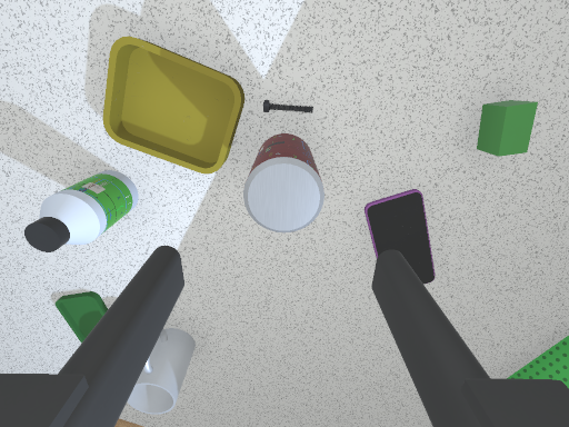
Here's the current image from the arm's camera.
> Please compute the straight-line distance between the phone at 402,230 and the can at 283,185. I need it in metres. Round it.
0.22 metres.
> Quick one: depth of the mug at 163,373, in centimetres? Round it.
39 centimetres.
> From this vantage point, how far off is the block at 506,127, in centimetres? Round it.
28 centimetres.
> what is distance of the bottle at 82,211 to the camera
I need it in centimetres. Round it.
27 centimetres.
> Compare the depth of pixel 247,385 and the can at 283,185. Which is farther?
Pixel 247,385.
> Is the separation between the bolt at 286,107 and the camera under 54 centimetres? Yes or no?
Yes.
